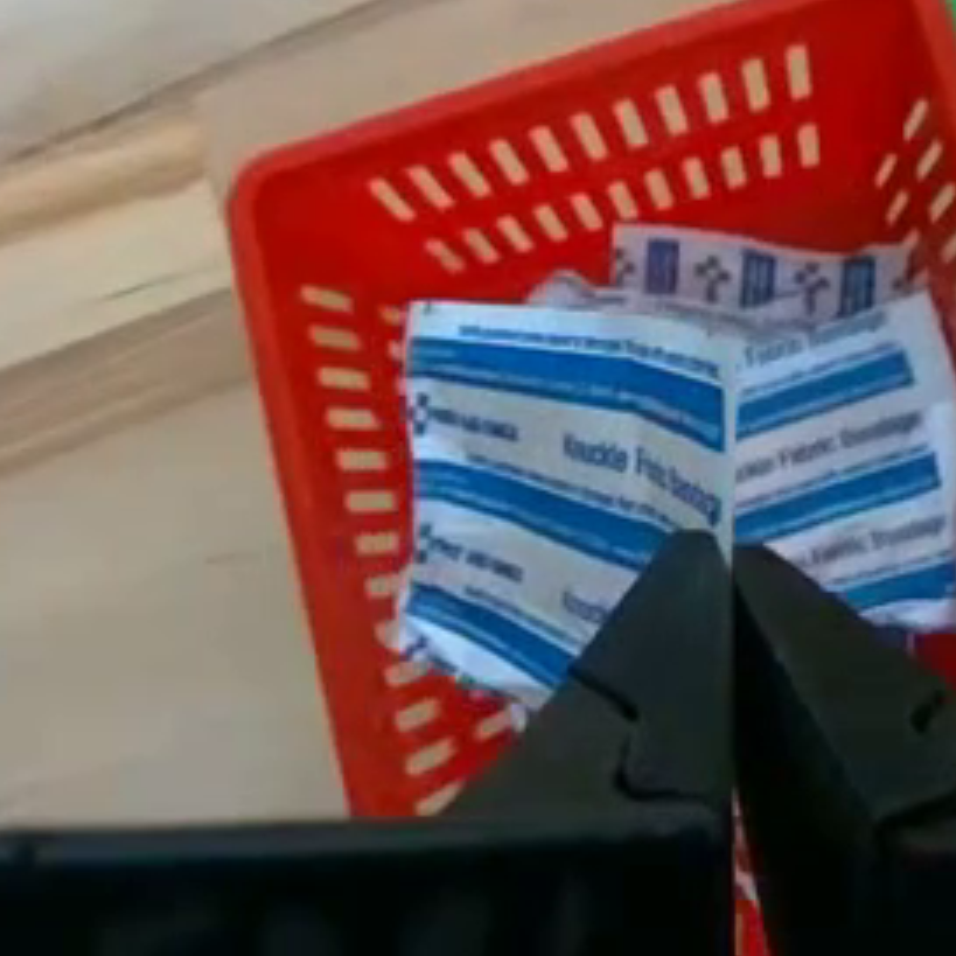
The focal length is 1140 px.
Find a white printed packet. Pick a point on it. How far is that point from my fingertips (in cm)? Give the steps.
Where the fingertips would meet: at (738, 594), depth: about 11.0 cm
White printed packet: at (789, 288), depth: about 20.8 cm
Ahead = object depth - fingertip depth = 20.8 - 11.0 = 9.8 cm
Right of the fingertips: about 1.8 cm
Down from the fingertips: about -3.9 cm
Total distance = sqrt(ahead^2 + right^2 + down^2) = sqrt(9.8^2 + 1.8^2 + (-3.9)^2) = 10.7 cm
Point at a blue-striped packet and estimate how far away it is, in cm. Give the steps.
Location: (565, 400)
Opposite edges: (414, 499), (729, 512)
Span in the image = sqrt((729 - 414)^2 + (512 - 499)^2) = 315 px
True span: about 5.4 cm
Distance = focal length * true span / span in the image = 1140 * 5.4 / 315 = 19.5 cm
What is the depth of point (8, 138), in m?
0.253
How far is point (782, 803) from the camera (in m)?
0.080
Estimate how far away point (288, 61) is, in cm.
24.4
